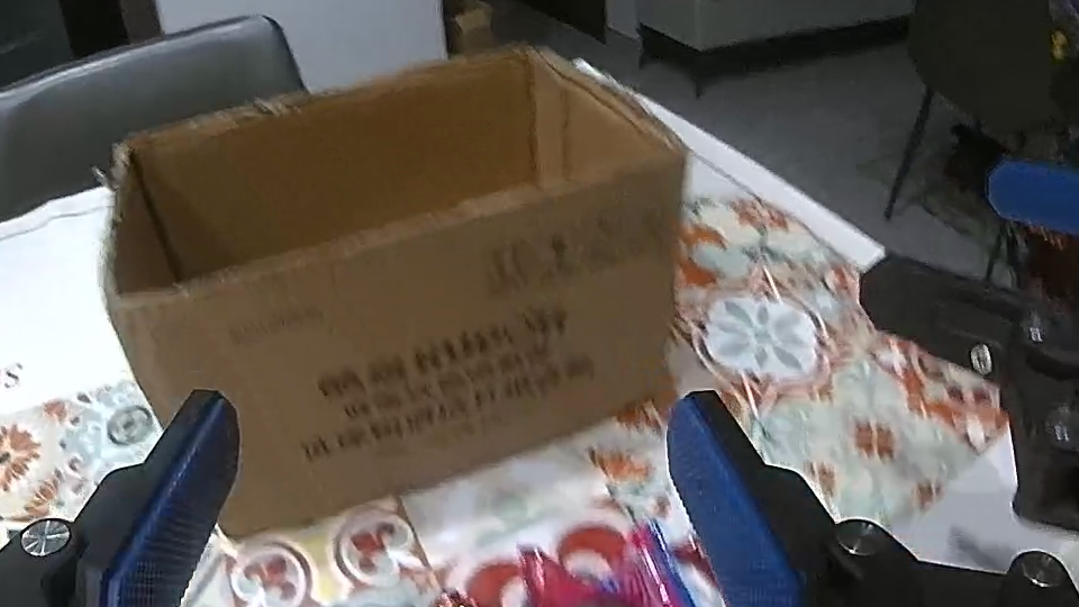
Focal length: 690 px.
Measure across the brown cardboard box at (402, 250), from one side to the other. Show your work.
Physical size ~ 19.9 cm
Opposite edges: (353, 88), (468, 469)
Size in pixels = sqrt((468 - 353)**2 + (469 - 88)**2) = 398 px
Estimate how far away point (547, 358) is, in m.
0.289
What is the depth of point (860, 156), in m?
1.896
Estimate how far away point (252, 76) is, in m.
0.681
